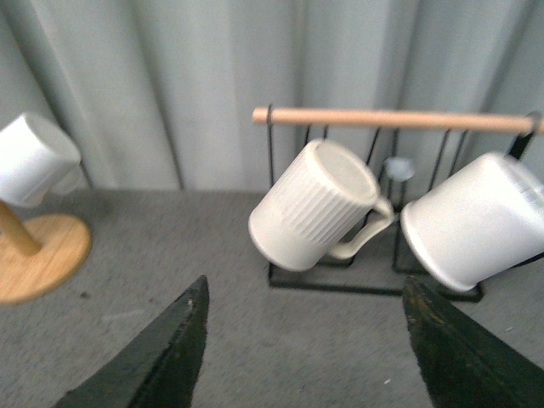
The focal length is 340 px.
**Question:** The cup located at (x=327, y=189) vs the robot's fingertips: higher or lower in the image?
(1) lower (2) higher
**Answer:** 2

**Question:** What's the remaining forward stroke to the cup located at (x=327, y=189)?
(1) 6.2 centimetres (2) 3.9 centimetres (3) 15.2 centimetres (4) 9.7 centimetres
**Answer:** 3

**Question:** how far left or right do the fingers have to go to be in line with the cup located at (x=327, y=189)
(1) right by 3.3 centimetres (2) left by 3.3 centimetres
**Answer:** 1

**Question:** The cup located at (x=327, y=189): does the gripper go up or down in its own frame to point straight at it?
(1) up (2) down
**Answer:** 2

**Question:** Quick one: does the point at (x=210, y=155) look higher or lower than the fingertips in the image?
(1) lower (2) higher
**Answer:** 2

